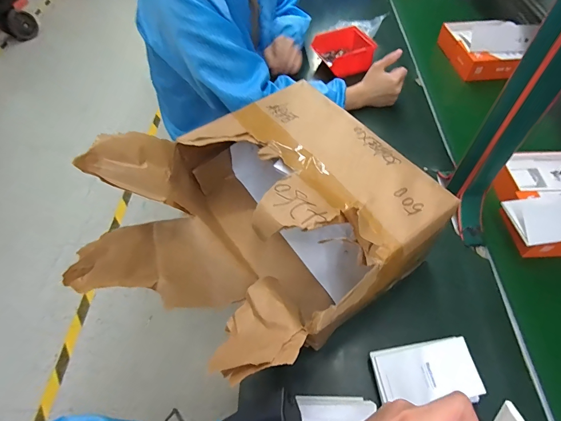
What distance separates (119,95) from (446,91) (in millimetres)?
1589

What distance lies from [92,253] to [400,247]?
38.7cm

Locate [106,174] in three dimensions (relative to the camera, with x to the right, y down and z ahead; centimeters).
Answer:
(-21.8, -4.6, 42.6)

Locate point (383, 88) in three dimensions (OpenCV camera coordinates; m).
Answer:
(0.230, -0.270, 0.704)

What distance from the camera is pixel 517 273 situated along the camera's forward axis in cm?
50.5

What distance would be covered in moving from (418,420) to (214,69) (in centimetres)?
58.9

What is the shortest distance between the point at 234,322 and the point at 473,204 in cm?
43.8

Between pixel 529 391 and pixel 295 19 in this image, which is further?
pixel 295 19

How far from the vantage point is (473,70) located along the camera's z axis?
78.8 centimetres

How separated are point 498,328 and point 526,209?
0.642 feet

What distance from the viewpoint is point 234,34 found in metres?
0.584

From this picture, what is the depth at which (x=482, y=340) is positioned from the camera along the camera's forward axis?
45.1cm

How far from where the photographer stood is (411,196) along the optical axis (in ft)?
1.319

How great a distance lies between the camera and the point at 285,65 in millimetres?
742

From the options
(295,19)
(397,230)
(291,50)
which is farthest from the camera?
(295,19)

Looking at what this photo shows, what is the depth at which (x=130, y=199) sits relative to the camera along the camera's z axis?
1.564 m

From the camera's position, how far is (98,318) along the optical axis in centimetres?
124.2

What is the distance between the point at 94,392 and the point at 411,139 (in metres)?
1.299

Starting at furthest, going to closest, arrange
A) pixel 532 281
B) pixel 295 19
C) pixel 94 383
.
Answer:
pixel 94 383 > pixel 295 19 > pixel 532 281

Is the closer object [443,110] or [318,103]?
[318,103]

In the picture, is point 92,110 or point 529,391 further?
point 92,110

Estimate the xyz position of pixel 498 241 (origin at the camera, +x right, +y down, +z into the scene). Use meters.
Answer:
(0.382, 0.054, 0.539)

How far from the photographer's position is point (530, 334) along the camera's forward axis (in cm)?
47.0
